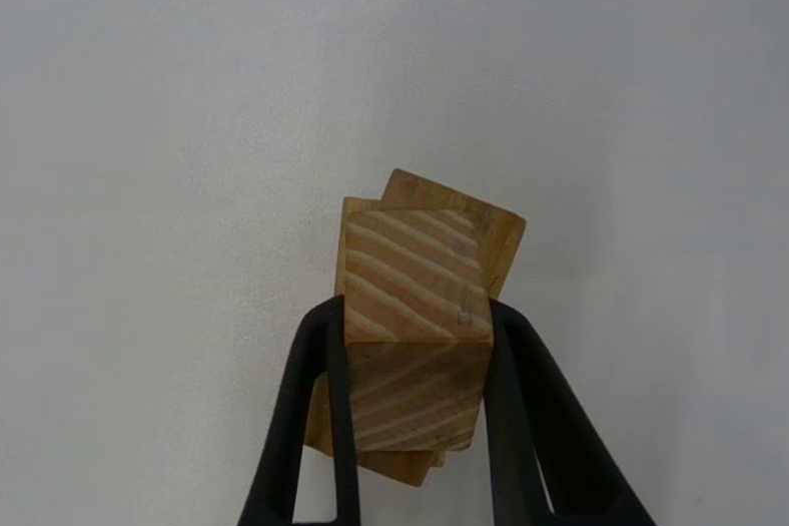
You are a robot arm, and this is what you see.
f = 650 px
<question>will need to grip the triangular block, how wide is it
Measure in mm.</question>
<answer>26 mm</answer>
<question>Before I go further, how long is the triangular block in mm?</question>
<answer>49 mm</answer>
